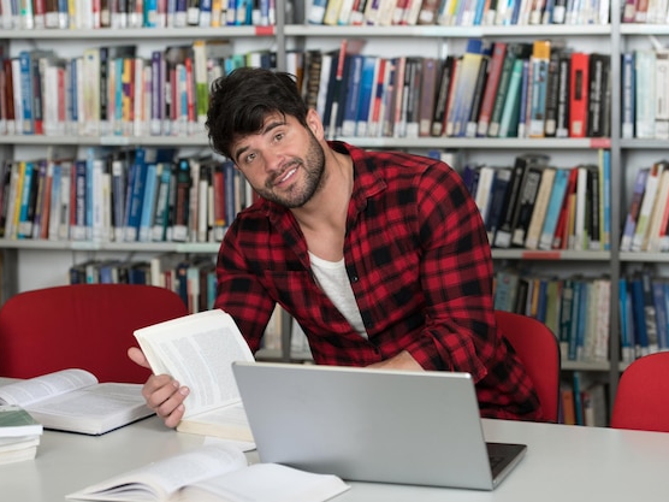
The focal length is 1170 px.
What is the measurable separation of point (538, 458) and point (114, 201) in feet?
7.97

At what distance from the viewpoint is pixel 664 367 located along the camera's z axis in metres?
1.95

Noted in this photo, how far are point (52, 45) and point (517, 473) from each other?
9.62 ft

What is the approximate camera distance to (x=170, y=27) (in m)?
3.73

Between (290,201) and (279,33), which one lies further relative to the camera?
(279,33)

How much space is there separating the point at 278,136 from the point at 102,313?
74 cm

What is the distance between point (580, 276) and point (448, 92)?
72cm

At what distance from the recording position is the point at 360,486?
1606 millimetres

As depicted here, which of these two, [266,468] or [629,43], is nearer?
[266,468]

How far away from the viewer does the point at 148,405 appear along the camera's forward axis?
1.94 metres

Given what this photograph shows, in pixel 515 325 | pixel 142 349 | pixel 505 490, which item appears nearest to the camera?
pixel 505 490

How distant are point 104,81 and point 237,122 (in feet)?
6.02

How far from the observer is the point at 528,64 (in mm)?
3468

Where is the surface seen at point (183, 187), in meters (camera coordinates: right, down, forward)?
(-0.49, -0.21, 3.78)

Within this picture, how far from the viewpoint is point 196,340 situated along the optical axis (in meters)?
1.97

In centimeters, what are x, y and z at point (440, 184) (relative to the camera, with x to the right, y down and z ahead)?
(20, -12, 220)

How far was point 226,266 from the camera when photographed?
93.4 inches

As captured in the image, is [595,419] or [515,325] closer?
[515,325]

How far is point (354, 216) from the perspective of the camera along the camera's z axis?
2225 mm

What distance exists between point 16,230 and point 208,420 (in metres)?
2.26

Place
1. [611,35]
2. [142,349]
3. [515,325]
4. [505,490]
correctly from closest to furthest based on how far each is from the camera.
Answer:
[505,490], [142,349], [515,325], [611,35]

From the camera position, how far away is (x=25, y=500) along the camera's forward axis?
1.58 m

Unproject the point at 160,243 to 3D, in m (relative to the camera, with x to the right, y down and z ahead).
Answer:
(-0.57, -0.02, 3.80)
